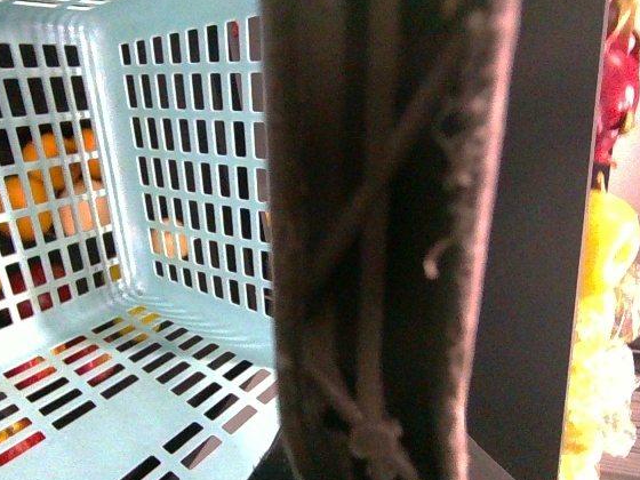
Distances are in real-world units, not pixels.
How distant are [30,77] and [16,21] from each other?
0.100 ft

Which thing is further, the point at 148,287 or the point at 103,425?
the point at 148,287

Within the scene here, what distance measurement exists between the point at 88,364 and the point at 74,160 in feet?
0.466

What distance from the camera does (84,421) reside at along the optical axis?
9.89 inches

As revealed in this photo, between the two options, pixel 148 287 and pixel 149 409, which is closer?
pixel 149 409

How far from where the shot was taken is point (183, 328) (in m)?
0.330

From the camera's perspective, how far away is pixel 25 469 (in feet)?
0.729

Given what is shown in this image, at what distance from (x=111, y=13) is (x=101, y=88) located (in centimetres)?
5.0

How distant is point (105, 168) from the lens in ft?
1.058

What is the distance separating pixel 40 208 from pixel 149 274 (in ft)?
0.310

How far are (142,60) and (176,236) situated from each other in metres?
0.120

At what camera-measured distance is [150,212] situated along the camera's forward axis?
0.357 meters

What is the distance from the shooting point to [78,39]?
0.956 ft

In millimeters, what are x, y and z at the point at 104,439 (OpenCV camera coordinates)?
(-119, 110, 241)

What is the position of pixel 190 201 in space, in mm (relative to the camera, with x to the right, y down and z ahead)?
(-95, -28, 331)

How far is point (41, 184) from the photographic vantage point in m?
0.291

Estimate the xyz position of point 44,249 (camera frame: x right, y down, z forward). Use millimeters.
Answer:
(-185, 6, 296)

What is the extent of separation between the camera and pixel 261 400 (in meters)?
0.273

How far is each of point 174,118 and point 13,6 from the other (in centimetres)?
10.4

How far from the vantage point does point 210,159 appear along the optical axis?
0.291 meters
